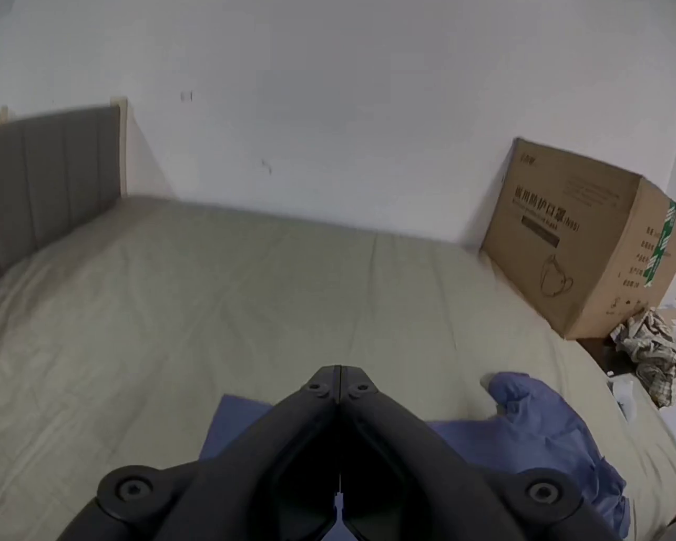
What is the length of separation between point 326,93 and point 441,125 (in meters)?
0.43

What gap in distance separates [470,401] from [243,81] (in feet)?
3.61

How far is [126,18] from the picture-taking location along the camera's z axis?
647 mm

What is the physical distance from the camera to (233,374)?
1.436ft

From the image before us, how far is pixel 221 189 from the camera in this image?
3.381 feet

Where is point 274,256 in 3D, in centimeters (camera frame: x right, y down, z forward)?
(-17.1, -3.7, 79.2)

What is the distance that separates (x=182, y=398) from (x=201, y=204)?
83.3 centimetres

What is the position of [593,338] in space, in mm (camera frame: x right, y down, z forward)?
(795, 239, 695)

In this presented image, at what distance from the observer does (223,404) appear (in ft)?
1.27

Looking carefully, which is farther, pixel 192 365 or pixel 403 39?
pixel 403 39

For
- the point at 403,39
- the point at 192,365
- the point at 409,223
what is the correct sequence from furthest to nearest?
the point at 409,223 > the point at 403,39 > the point at 192,365

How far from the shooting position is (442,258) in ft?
3.26

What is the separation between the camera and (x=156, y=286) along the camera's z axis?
22.21 inches

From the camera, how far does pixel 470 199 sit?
1090 mm

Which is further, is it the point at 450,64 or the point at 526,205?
the point at 526,205

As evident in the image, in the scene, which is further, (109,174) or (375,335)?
(109,174)

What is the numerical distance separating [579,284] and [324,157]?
2.995ft

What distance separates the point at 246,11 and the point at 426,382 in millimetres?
1181

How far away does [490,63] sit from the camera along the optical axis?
812 mm

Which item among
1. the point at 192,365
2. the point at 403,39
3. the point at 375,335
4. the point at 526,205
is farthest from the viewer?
the point at 526,205

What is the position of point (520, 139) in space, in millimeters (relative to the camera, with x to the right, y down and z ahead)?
(722, -499, 952)

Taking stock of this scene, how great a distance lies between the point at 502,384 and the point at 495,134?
917 mm

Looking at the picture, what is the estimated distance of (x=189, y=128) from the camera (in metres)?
0.91
